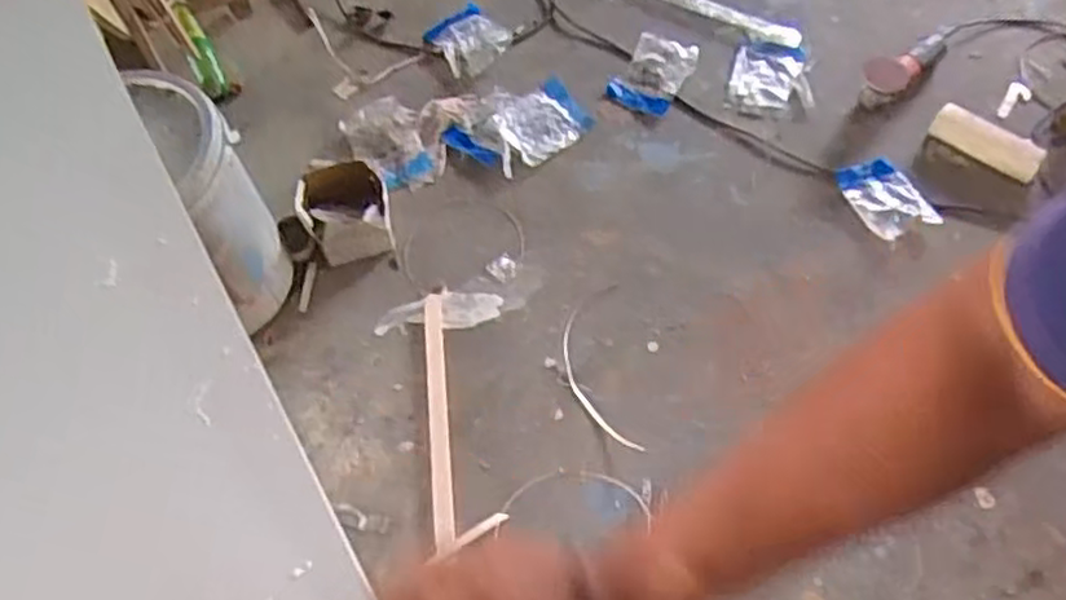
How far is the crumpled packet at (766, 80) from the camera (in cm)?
178.9
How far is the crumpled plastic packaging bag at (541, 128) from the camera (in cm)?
172.9
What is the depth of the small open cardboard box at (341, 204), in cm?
157.7
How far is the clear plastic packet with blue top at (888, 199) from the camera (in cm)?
160.5
